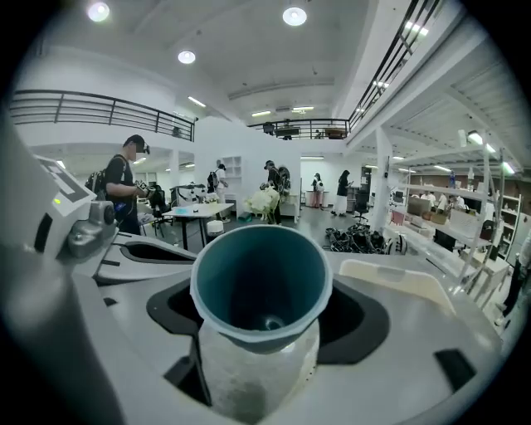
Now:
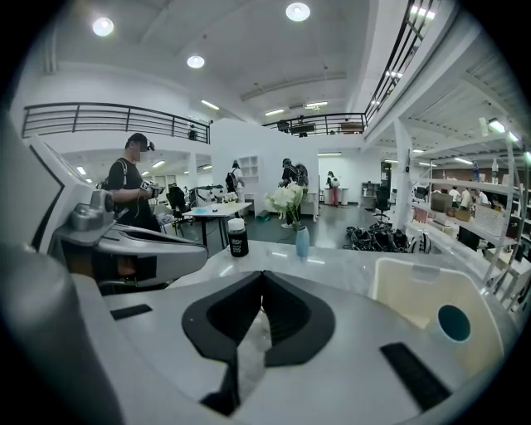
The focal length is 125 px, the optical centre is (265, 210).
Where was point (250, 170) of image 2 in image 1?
[233, 170]
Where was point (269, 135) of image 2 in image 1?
[254, 136]
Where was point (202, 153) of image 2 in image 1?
[185, 151]
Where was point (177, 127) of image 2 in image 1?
[161, 123]
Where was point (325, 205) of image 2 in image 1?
[306, 207]
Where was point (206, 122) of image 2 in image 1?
[191, 119]
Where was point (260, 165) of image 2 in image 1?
[244, 166]
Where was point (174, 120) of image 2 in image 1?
[159, 116]
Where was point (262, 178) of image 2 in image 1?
[245, 178]
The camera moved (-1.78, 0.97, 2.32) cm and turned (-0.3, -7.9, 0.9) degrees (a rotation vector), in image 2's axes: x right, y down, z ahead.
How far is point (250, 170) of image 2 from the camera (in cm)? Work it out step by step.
Same point in image 1: (233, 170)
Lens distortion: small
Without the rotation = (233, 170) rotated by (0.3, 7.9, -0.9) degrees = (250, 171)
Parallax in y = 171 - 170 = 1 px, too small to triangulate
Depth by eye ~ 374.6 cm
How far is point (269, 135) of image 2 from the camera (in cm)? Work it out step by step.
Same point in image 1: (254, 136)
Lens distortion: too large to triangulate
Depth by eye ~ 343.6 cm
